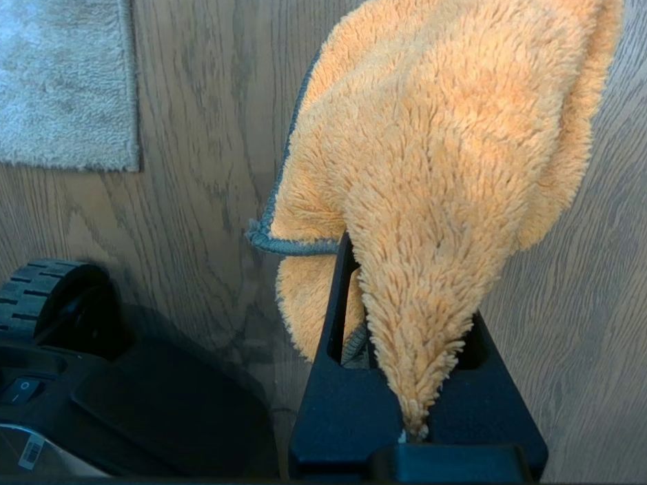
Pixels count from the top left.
1. I'd like to know which is nearer the camera: the spot at <617, 207> or the spot at <556, 361>.
spot at <617, 207>
2. I'd like to know which is nearer the camera: the spot at <229, 429> or the spot at <611, 90>.
spot at <611, 90>
3. I'd like to know which is nearer the camera: the spot at <582, 317> or the spot at <33, 347>.
spot at <33, 347>
4. What's the straight distance from the spot at <229, 429> over to the spot at <617, 207>? I need it in metres.
0.478
5. Find the distance between the spot at <582, 317> and the spot at <611, 90>. I need it in metres.
0.255
6. Please give distance of the spot at <33, 347> from the spot at <556, 361>. I need it in metres.
0.560
